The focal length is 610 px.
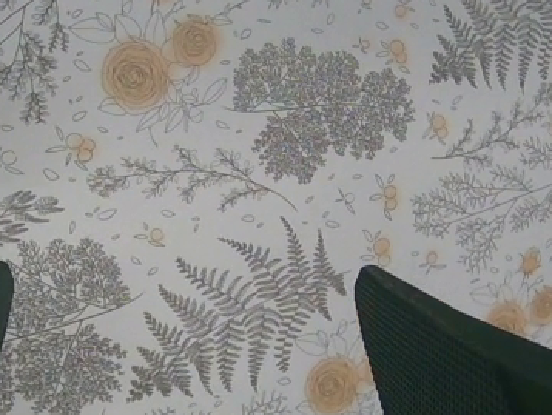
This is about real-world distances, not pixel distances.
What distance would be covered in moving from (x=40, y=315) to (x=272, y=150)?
16.9 centimetres

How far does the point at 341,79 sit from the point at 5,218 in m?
0.22

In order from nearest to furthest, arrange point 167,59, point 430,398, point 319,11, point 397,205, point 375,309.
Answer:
1. point 430,398
2. point 375,309
3. point 167,59
4. point 319,11
5. point 397,205

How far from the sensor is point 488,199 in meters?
0.46

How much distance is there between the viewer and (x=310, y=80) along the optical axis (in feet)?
1.27

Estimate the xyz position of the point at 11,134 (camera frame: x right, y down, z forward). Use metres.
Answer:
(-0.142, -0.039, 0.309)

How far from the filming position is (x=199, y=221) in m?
0.36

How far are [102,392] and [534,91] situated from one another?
36.9cm

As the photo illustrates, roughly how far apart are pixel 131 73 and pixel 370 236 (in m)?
0.19

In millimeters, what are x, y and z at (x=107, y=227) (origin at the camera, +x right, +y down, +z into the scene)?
(-96, 11, 336)

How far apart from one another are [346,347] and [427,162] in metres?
0.14

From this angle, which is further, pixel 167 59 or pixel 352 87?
pixel 352 87

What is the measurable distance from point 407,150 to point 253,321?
6.14 inches

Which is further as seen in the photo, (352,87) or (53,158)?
(352,87)

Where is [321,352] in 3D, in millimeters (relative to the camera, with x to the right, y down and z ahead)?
(29, 95, 406)

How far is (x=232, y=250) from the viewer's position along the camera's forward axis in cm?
37.2

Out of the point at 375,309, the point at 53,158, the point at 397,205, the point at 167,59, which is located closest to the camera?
the point at 375,309

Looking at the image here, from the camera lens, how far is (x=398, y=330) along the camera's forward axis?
0.12 meters

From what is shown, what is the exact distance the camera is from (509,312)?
0.48m

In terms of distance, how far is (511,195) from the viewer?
468mm

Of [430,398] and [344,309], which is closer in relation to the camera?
[430,398]

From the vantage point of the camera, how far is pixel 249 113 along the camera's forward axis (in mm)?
370

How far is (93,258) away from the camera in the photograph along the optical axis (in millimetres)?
334
